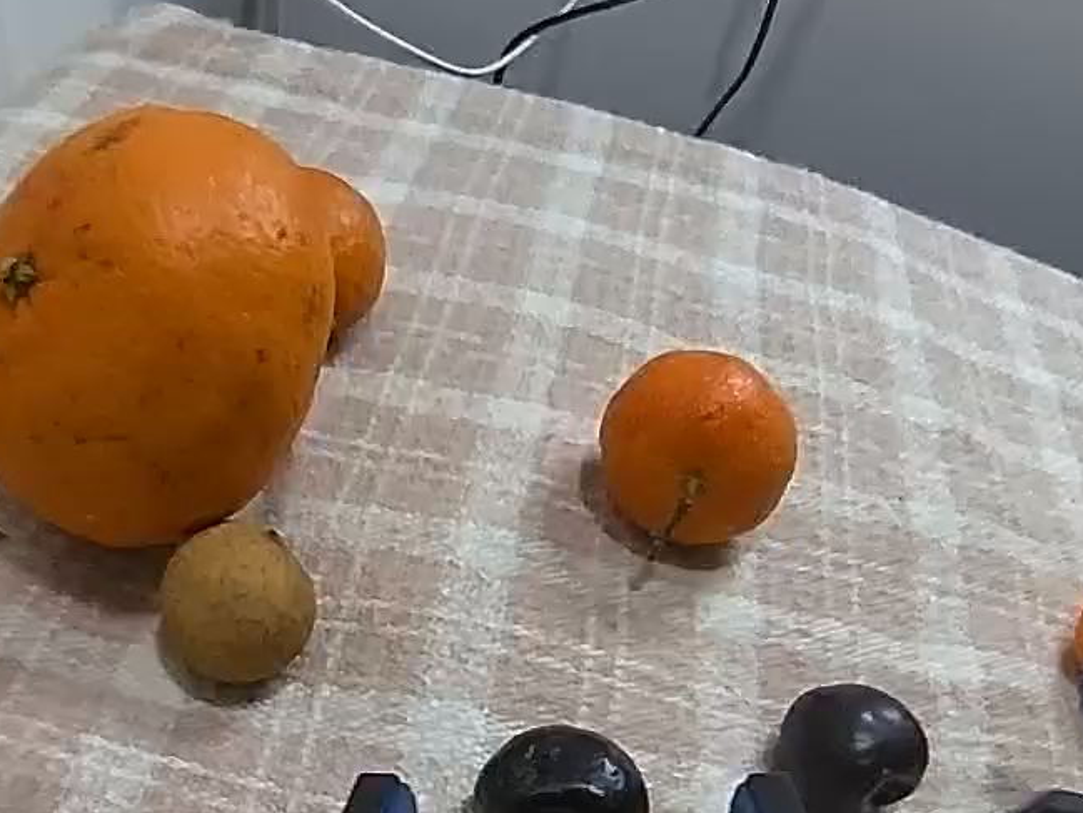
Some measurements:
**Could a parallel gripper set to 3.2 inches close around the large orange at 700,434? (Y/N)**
Y

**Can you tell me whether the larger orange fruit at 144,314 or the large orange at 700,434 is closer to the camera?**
larger orange fruit

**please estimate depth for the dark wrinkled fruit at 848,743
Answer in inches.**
6.4

